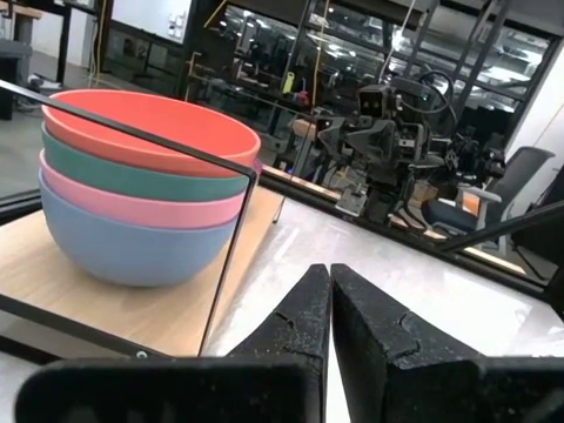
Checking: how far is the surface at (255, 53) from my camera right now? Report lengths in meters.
Approx. 4.005m.
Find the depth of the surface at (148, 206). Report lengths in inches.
Approx. 9.1in.
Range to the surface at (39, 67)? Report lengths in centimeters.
Approx. 406.2cm.
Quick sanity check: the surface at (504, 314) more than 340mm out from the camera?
Yes.
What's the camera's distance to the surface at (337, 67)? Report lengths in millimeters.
Approx. 4229mm.
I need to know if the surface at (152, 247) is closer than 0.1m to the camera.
No.
